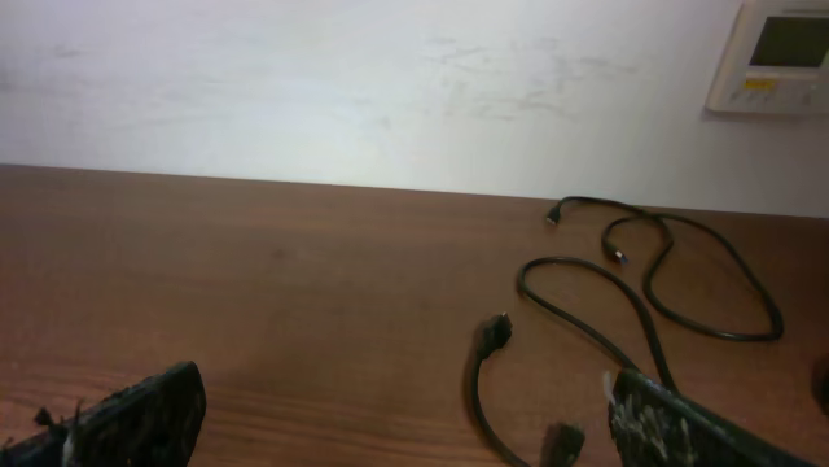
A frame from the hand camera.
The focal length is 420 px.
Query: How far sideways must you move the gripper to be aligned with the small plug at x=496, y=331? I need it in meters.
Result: right by 0.072 m
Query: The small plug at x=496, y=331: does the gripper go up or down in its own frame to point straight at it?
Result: down
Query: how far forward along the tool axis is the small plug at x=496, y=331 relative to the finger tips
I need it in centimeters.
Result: 22.1 cm
